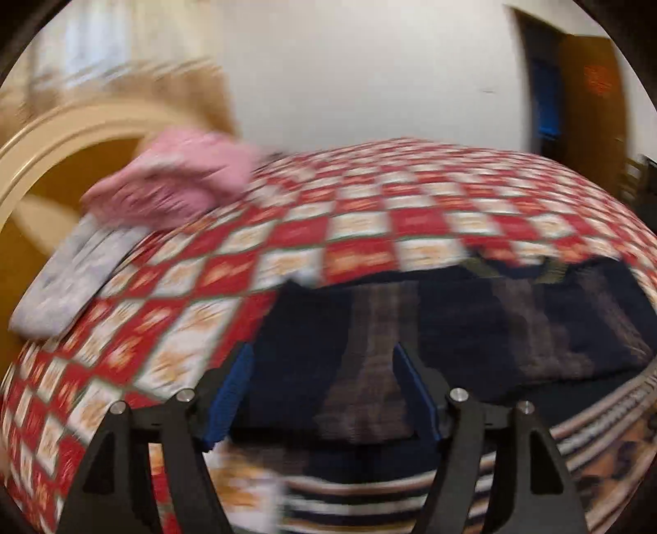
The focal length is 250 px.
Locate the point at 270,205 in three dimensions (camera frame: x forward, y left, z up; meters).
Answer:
(0.563, 0.118, 0.175)

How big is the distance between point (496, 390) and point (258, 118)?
190.0 cm

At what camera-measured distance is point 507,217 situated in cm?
38.9

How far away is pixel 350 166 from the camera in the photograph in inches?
30.25

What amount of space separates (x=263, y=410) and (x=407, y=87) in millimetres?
2114

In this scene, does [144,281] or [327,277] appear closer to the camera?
[327,277]

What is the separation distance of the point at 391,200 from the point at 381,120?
1531 mm

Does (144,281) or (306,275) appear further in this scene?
(144,281)

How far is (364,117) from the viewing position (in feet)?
5.111

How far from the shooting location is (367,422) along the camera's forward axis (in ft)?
0.496

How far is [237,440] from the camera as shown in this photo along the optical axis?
16.1 cm

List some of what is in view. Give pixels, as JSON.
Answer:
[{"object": "doorway", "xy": [575, 103]}]

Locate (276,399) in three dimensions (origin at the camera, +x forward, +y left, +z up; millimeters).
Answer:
(183, 36, -95)

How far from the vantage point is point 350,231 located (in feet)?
1.293

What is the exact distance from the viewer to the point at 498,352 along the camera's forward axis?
0.542ft

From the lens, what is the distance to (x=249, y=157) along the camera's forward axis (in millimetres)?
862

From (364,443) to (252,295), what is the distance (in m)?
0.230

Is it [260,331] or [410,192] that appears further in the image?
[410,192]
